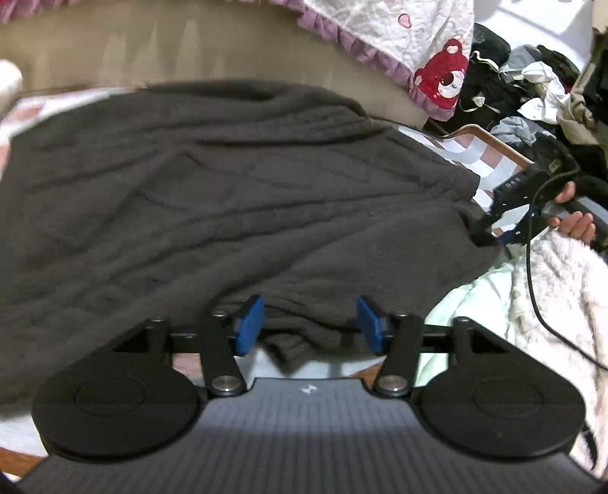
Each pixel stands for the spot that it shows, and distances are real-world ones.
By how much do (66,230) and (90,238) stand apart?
0.026m

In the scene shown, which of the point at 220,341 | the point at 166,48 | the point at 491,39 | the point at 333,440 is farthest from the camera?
the point at 491,39

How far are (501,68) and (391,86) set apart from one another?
506 millimetres

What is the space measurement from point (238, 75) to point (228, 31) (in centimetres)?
9.7

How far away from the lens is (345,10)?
453 millimetres

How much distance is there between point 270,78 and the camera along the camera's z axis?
52.5 cm

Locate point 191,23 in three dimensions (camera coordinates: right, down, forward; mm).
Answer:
(-203, -372, 369)

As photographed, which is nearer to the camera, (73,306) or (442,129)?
(73,306)

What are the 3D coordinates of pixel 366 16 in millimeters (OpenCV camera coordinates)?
(130, -473, 476)

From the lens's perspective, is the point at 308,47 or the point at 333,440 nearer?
the point at 333,440

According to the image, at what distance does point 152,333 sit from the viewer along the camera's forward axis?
0.269ft

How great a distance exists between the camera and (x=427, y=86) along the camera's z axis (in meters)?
0.688

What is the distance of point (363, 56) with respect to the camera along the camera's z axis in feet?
1.780

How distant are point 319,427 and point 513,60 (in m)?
1.179

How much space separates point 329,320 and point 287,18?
539 mm

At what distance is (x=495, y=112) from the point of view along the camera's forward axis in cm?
75.7

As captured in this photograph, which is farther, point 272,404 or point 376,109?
point 376,109

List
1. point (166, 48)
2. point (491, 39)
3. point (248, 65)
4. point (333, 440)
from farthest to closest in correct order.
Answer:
1. point (491, 39)
2. point (248, 65)
3. point (166, 48)
4. point (333, 440)

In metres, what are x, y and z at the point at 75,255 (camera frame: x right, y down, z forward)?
(-0.184, 0.018, 0.170)

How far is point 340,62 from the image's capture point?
1.823ft

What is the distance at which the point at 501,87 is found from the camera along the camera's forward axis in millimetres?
714

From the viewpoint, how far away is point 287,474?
35mm

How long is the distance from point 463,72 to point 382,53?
0.326 m
